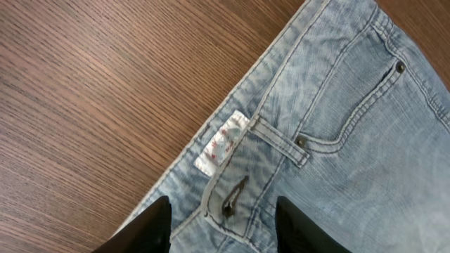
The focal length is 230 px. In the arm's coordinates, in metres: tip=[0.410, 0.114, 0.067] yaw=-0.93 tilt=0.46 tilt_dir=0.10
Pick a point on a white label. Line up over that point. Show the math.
White label: at (213, 155)
Where the gripper would land: (197, 164)
Error right in the image ≈ 0.011 m
Error up in the image ≈ 0.007 m
Image right, in the arm's axes = (cos(yaw), sin(yaw)) = (cos(-0.93), sin(-0.93)) = (0.598, -0.802)
Image up, in the arm's axes = (-sin(yaw), cos(yaw)) = (0.802, 0.598)
Move = error right × image right + error up × image up = 0.011 × (0.598, -0.802) + 0.007 × (0.802, 0.598) = (0.012, -0.005) m
Goal = tip + move = (0.410, 0.114) + (0.012, -0.005) = (0.422, 0.109) m
Distance to move = √(0.012² + (-0.005)²) = 0.013 m
Lined up before moving (within 0.02 m)? 0.013 < 0.02, so yes
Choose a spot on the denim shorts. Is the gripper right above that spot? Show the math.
Denim shorts: at (341, 98)
Where the gripper would land: (197, 164)
Error right in the image ≈ 0.124 m
Error up in the image ≈ 0.053 m
Image right, in the arm's axes = (cos(yaw), sin(yaw)) = (cos(-0.93), sin(-0.93)) = (0.598, -0.802)
Image up, in the arm's axes = (-sin(yaw), cos(yaw)) = (0.802, 0.598)
Move = error right × image right + error up × image up = 0.124 × (0.598, -0.802) + 0.053 × (0.802, 0.598) = (0.117, -0.068) m
Goal = tip + move = (0.410, 0.114) + (0.117, -0.068) = (0.527, 0.046) m
Distance to move = √(0.117² + (-0.068)²) = 0.135 m
Lined up (within 0.02 m)? 0.135 ≥ 0.02, so no
